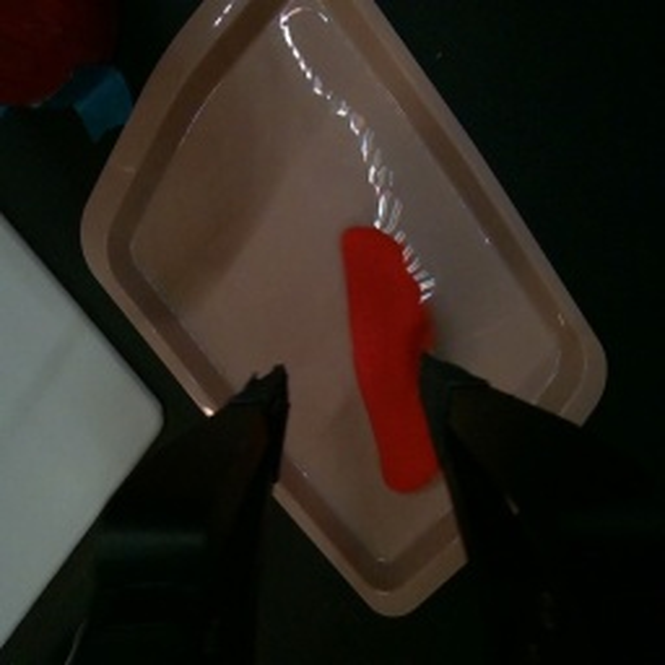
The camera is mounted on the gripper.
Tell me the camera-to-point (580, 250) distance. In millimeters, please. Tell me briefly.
Along the camera's viewing axis, point (580, 250) is 179 mm out.
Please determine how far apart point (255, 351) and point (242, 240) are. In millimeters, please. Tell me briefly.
The straight-line distance between point (255, 351) and point (242, 240) is 39 mm.
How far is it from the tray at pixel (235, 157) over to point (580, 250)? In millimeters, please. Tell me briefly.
The segment joining the tray at pixel (235, 157) and point (580, 250) has a length of 155 mm.
